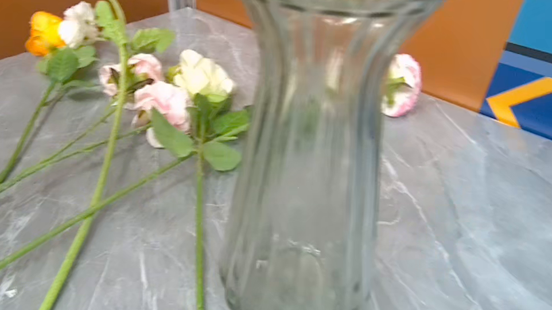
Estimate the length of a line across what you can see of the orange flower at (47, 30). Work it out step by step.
Real size ≈ 5.9 cm
Endpoints: (42, 56), (51, 14)
Size in pixels = √((51 − 42)² + (56 − 14)²) = 43 px
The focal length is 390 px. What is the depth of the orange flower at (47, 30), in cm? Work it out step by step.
Distance = focal length × real size / size in pixels = 390 × 5.9 / 43 = 53.5 cm
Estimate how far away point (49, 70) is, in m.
0.50
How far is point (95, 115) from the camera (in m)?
0.46
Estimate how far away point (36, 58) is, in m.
0.58
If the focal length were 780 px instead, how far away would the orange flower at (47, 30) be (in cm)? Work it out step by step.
Distance = focal length × real size / size in pixels = 780 × 5.9 / 43 = 107.0 cm
